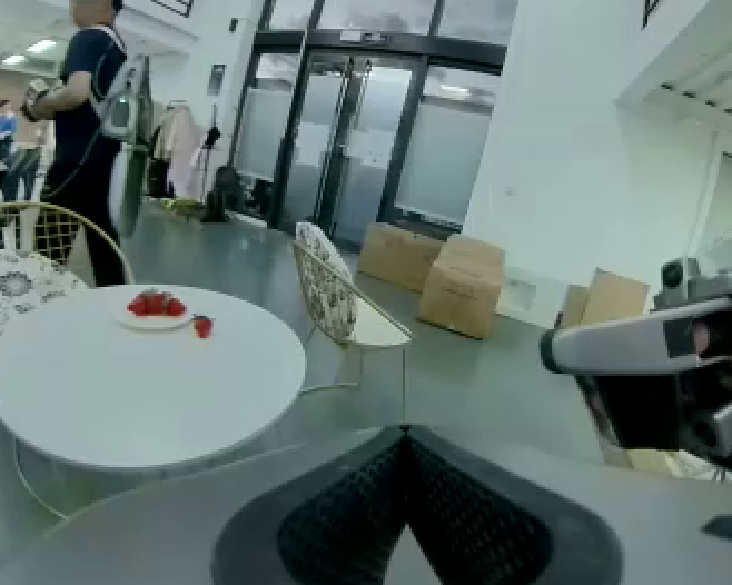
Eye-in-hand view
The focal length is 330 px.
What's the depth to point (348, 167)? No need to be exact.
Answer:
3.9 meters
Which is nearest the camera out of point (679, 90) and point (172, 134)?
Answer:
point (679, 90)
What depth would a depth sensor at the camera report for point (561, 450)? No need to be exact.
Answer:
1.5 meters
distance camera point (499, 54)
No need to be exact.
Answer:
2.9 meters
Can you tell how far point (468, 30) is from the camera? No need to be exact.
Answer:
3.0 meters
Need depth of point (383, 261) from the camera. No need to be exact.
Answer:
3.3 meters
